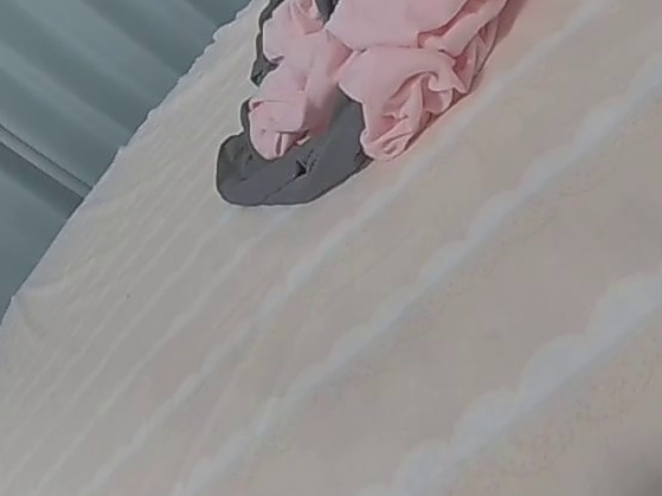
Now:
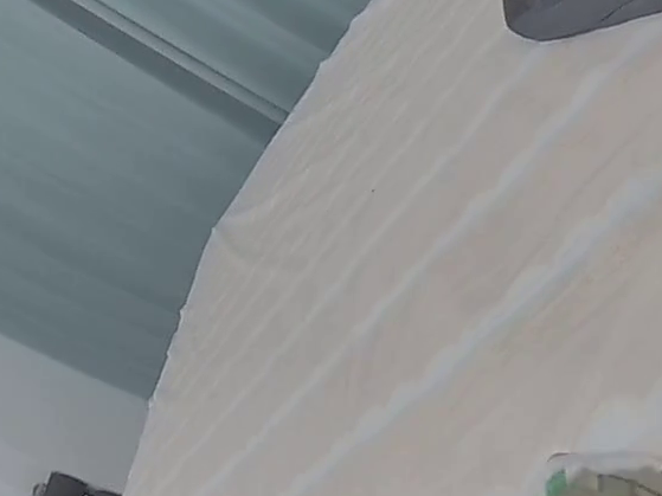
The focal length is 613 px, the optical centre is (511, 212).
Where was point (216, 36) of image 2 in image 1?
[24, 105]
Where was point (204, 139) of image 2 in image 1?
[4, 207]
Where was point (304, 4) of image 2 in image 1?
[111, 82]
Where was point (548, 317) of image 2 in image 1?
[189, 409]
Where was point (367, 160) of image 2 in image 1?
[129, 265]
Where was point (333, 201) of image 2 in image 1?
[102, 297]
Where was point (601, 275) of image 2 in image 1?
[213, 385]
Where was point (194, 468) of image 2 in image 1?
out of view
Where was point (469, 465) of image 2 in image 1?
out of view
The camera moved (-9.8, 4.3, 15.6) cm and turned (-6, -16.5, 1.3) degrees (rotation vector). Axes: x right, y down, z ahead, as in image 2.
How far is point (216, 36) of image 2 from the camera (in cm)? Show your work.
In image 1: (24, 105)
Lens distortion: too large to triangulate
Depth by eye: about 145.8 cm
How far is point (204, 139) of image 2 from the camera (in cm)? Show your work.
In image 1: (4, 207)
Lens distortion: too large to triangulate
Depth by eye: about 162.4 cm
